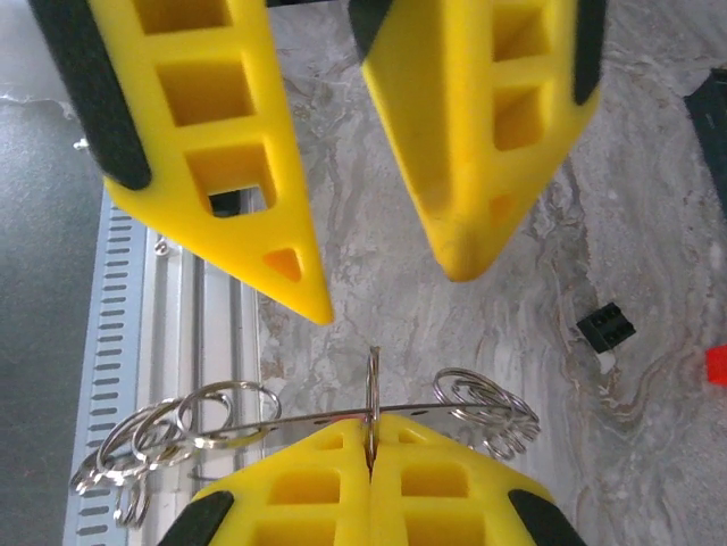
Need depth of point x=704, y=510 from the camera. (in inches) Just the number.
13.3
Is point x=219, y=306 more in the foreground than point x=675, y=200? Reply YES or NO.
YES
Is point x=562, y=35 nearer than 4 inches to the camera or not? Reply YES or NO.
YES
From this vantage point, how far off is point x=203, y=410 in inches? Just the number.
13.0
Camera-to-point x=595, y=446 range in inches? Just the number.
13.8
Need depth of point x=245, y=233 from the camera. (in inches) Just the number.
2.6
